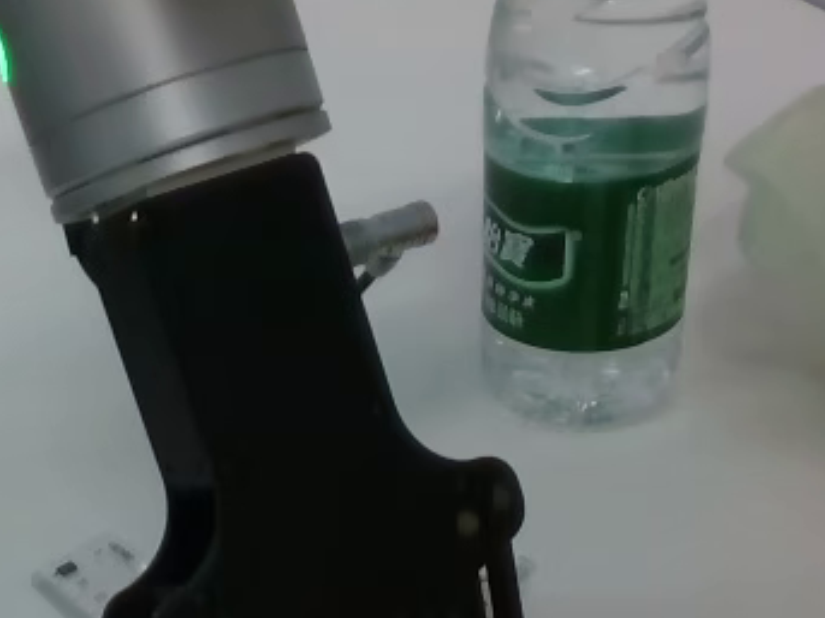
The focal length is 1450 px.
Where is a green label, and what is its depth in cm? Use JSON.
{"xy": [583, 256], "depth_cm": 40.7}
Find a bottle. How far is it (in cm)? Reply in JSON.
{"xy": [600, 32], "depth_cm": 37.9}
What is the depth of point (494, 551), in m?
0.283
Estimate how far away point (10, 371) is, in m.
0.515
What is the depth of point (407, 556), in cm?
27.2
